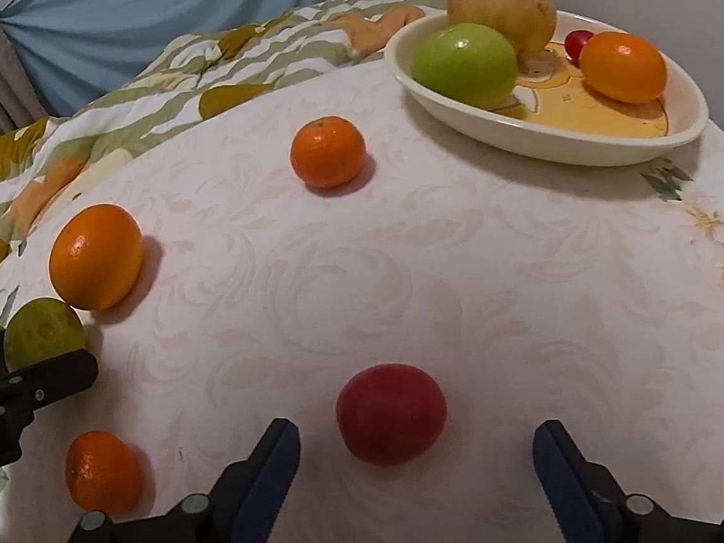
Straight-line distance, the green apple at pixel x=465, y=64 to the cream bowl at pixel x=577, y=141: 2.7 inches.
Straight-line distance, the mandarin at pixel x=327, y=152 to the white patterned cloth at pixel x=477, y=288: 3.6 inches.
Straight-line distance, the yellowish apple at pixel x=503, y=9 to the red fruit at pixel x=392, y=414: 9.0 inches.
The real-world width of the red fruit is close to 1.3 inches.
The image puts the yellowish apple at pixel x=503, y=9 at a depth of 6.5 inches.
